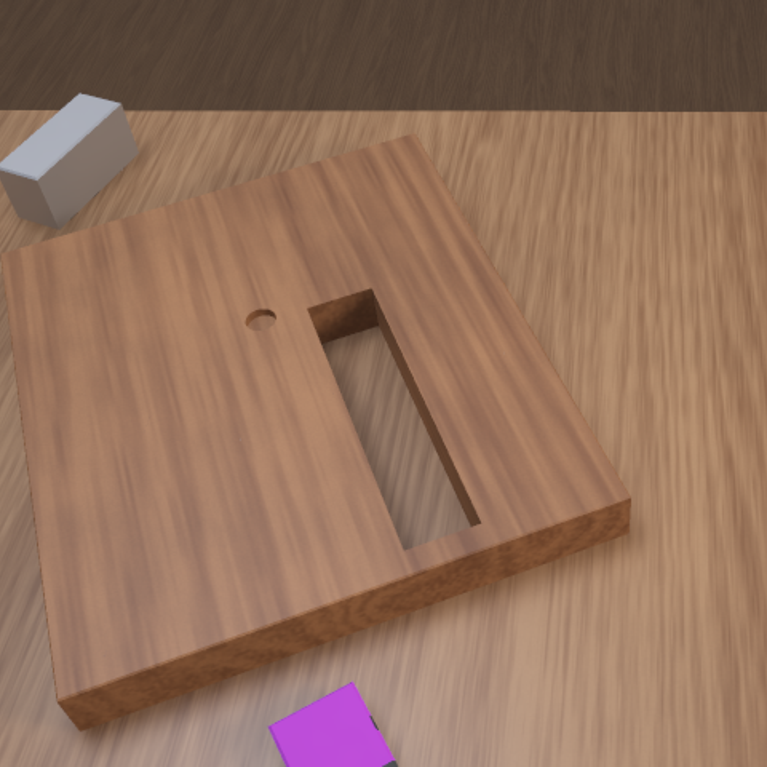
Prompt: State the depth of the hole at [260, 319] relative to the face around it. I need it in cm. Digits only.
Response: 0.3

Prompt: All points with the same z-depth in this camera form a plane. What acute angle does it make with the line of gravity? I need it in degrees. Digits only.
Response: 48

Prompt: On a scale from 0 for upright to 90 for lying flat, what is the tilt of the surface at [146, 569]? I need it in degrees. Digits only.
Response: 90

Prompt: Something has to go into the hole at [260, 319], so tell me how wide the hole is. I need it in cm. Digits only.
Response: 1.0

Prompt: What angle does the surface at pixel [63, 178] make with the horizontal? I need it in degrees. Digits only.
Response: 90

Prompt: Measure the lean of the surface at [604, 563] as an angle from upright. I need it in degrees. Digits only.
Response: 90

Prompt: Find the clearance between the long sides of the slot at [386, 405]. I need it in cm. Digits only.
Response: 2.3

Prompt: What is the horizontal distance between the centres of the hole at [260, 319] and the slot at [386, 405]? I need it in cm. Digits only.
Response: 6.0

